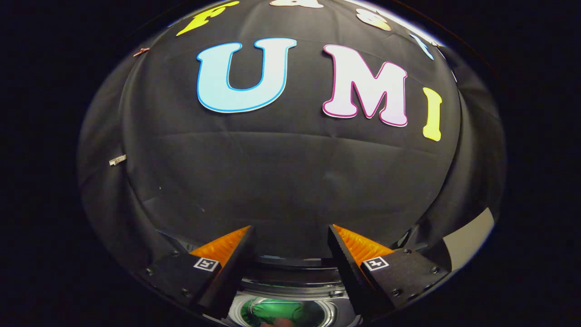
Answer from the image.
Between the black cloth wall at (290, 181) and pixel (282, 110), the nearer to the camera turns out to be pixel (282, 110).
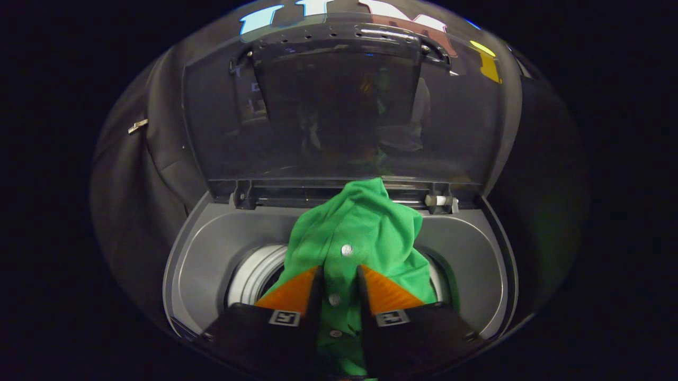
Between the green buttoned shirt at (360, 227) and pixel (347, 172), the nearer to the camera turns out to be the green buttoned shirt at (360, 227).
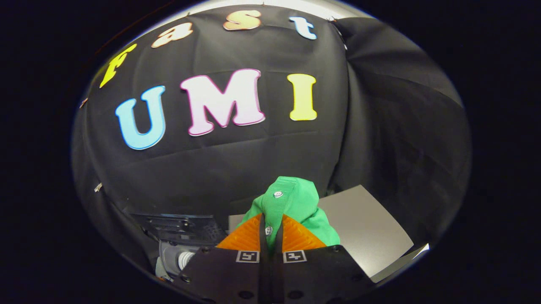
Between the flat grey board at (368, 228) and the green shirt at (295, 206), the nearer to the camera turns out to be the green shirt.
